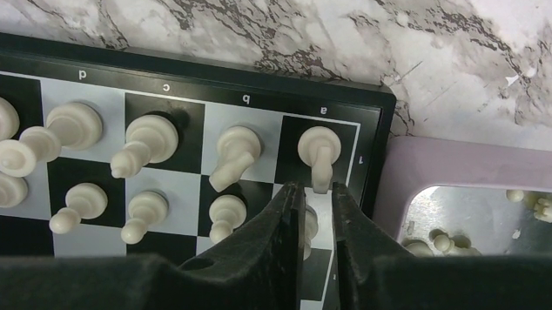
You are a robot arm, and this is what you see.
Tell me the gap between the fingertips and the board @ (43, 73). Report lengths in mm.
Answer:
115mm.
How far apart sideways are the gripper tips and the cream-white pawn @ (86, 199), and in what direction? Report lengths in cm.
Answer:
Probably 9.7cm left.
